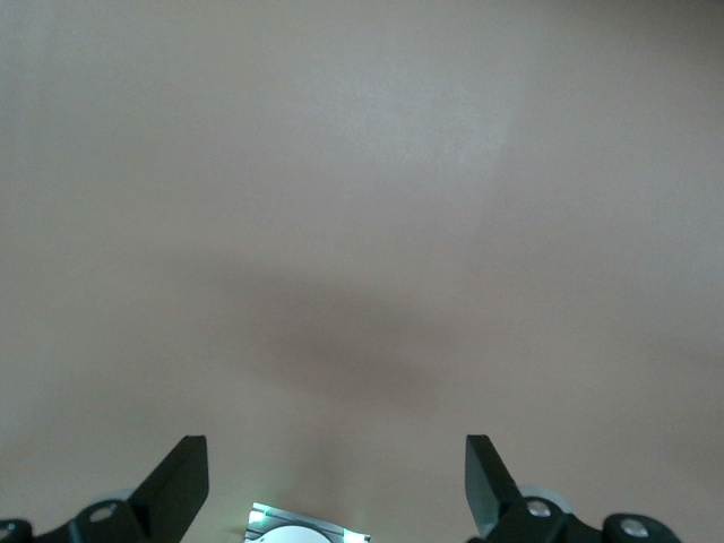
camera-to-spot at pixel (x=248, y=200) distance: 593 millimeters
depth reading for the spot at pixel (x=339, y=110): 566 millimeters
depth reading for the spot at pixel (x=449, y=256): 603 millimeters
